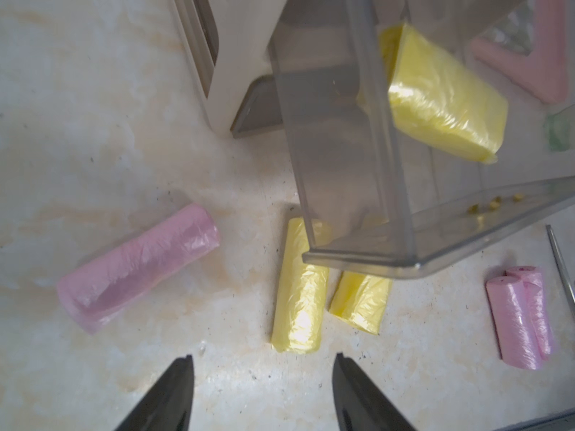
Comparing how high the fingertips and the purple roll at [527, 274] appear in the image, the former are lower.
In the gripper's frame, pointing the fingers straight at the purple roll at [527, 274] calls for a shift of 13 inches right and 4 inches down.
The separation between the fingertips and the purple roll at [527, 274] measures 15 inches.
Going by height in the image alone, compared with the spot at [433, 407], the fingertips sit higher.
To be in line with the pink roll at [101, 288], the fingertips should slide 4 inches left.
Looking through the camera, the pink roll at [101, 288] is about 6 inches away.
